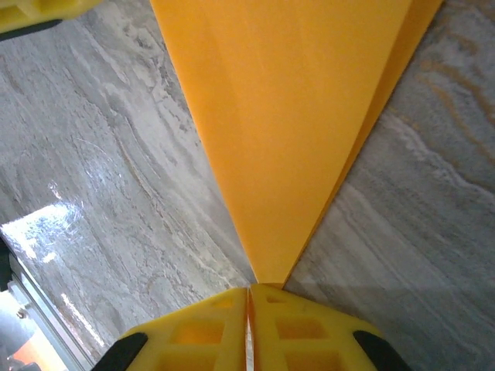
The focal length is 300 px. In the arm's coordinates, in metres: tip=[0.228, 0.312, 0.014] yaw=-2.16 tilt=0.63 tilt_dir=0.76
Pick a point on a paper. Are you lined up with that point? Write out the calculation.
Paper: at (286, 116)
Going straight down, the gripper lands at: (253, 299)
Offset right in the picture: about 0.013 m
Offset up in the picture: about 0.057 m
Picture right, in the arm's axes = (cos(yaw), sin(yaw)) = (cos(-2.16), sin(-2.16)) = (-0.556, -0.831)
Picture up, in the arm's axes = (-sin(yaw), cos(yaw)) = (0.831, -0.556)
Move = offset right * picture right + offset up * picture up = 0.013 * (-0.556, -0.831) + 0.057 * (0.831, -0.556) = (0.040, -0.042) m
Target = tip + move = (0.228, 0.312) + (0.040, -0.042) = (0.268, 0.270) m
Length of the move = sqrt(0.040^2 + (-0.042)^2) = 0.058 m
Lined up (within 0.02 m)? 0.058 >= 0.02, so no
